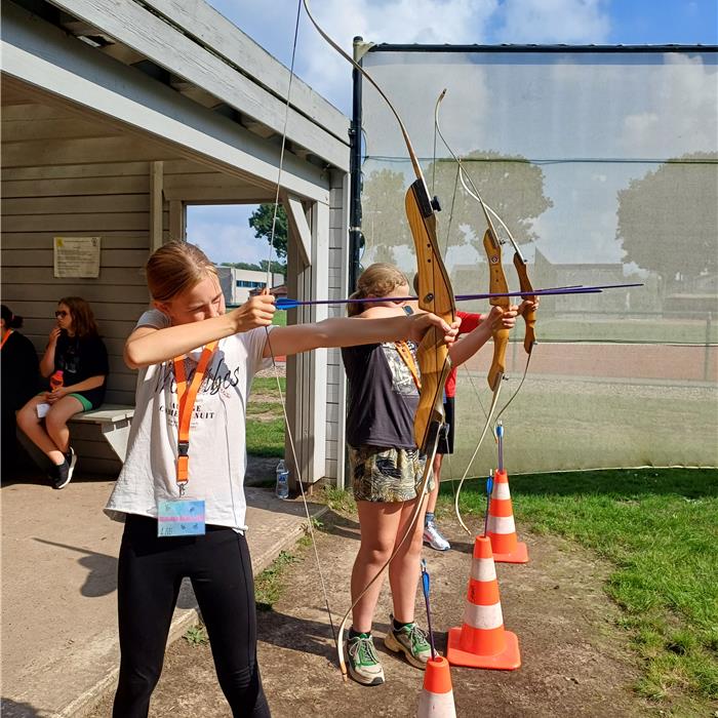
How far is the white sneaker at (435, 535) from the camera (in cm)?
383.6
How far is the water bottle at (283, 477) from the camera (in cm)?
458.2
